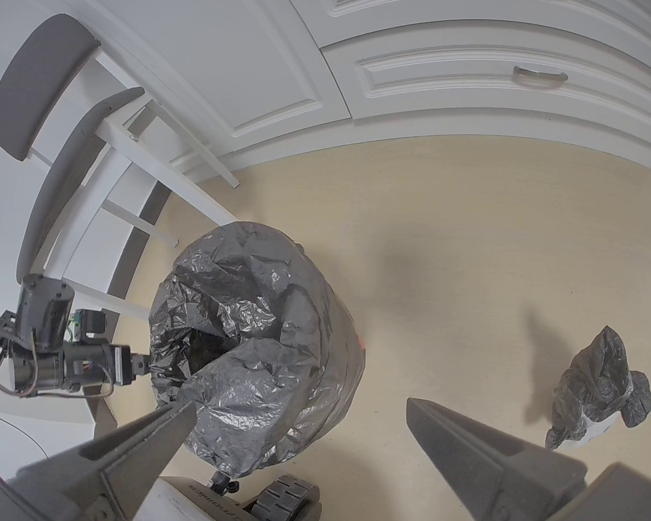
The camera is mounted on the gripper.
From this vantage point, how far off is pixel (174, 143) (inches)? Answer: Depth: 26.2 inches.
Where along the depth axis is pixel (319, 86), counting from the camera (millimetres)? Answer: Approximately 446 millimetres.
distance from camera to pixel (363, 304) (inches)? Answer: Roughly 15.7 inches.
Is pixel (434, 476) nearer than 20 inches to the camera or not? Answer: Yep.
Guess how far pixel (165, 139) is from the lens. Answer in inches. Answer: Maybe 25.5 inches.
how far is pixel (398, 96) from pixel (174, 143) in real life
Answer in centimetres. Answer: About 71.5 centimetres.
